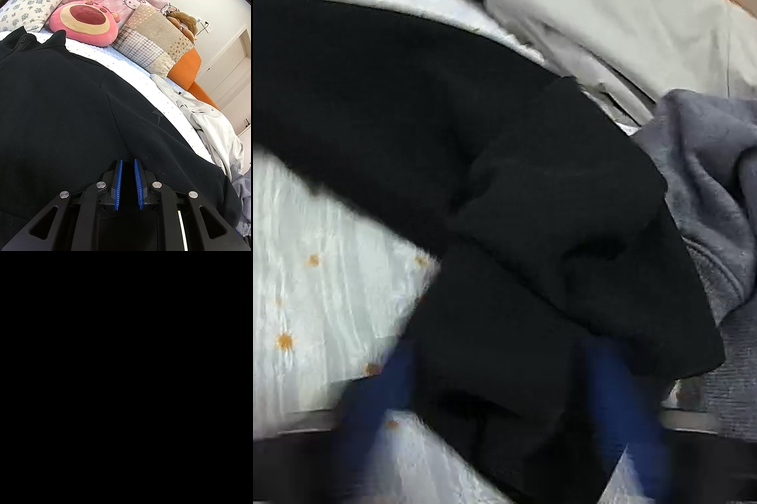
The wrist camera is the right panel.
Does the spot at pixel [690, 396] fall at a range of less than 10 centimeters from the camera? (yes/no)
No
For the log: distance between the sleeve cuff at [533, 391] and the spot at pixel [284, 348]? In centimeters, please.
8.0 centimeters
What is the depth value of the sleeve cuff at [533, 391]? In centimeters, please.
11.8 centimeters
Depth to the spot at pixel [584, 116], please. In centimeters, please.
15.8 centimeters
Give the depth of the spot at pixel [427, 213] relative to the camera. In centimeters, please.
15.1 centimeters
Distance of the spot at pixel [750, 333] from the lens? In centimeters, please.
15.5 centimeters
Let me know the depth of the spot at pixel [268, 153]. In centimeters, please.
15.1 centimeters
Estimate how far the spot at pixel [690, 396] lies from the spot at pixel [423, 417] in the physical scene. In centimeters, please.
12.3 centimeters
